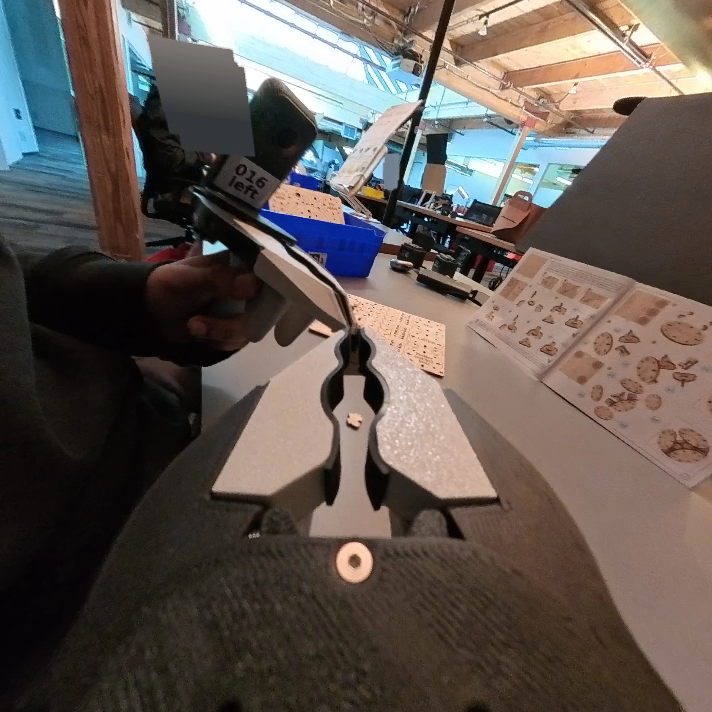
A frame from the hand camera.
distance from the flat wooden sheet located at x=404, y=339 to the open booklet located at x=601, y=346 is roughly 26cm
From where the picture was taken, the flat wooden sheet located at x=404, y=339 is about 44cm away.
The photo places the open booklet located at x=601, y=346 at a depth of 39cm.
Seen from the camera, the spot at x=191, y=174 lies at a depth of 180cm.
Judging by eye, the spot at x=26, y=705 is 11cm from the camera.
